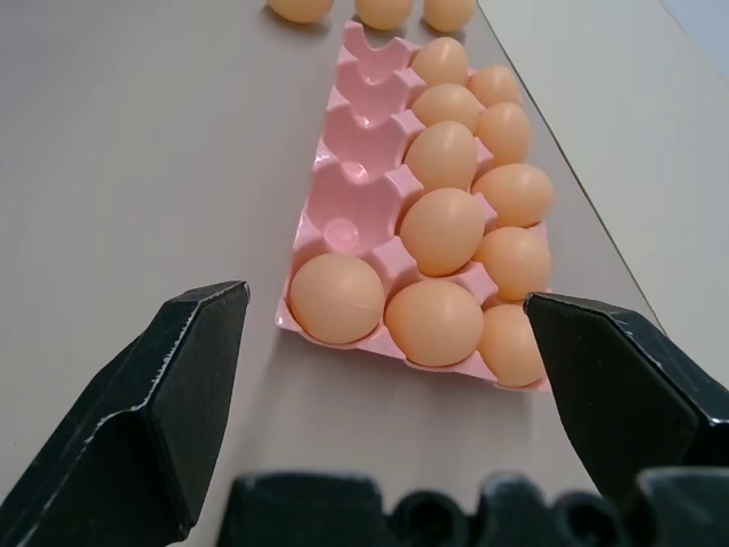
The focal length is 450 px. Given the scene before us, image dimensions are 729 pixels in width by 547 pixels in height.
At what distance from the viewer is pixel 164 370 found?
61 millimetres

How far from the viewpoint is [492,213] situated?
0.245m

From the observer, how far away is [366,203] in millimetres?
234

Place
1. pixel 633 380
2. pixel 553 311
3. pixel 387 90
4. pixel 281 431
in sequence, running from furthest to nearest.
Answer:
pixel 387 90 → pixel 281 431 → pixel 553 311 → pixel 633 380

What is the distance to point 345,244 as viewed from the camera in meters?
0.229

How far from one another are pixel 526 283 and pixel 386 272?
74 mm

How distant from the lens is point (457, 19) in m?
0.365

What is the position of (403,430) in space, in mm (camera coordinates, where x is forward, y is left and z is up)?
(198, -20, -69)

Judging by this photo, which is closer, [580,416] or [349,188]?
[580,416]

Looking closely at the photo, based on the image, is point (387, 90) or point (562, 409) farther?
point (387, 90)

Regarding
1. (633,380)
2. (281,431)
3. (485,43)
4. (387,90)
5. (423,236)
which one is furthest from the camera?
(485,43)

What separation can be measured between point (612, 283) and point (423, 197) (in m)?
0.160

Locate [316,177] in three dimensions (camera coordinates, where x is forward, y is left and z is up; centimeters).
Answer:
(22.2, 2.1, 4.7)

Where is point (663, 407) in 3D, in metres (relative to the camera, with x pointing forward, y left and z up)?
(0.062, -0.042, -0.019)

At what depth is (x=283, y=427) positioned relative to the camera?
181mm

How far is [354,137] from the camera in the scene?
0.257 meters

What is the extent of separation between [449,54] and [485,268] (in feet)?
0.517

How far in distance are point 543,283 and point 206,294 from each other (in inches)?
7.65

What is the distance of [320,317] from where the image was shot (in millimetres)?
179

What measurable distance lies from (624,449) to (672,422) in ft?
0.039

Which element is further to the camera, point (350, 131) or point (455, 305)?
point (350, 131)

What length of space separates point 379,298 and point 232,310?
10.5cm

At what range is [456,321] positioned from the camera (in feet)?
0.623
